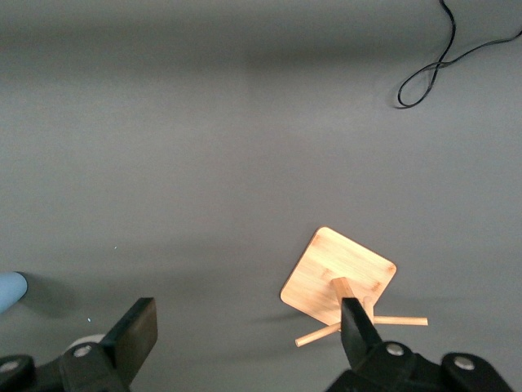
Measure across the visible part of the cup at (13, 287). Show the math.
Physical size ≈ 6.2 cm
Endpoints: (13, 272), (13, 305)
Size in the image = 305 − 272 = 33 px
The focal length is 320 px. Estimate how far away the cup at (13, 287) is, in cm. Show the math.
Distance = focal length × physical size / size in the image = 320 × 6.2 / 33 = 60.1 cm
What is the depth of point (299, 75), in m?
0.538
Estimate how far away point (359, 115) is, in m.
0.543
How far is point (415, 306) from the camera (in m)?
0.587
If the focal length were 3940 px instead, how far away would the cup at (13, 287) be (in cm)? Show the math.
Distance = focal length × physical size / size in the image = 3940 × 6.2 / 33 = 740.2 cm
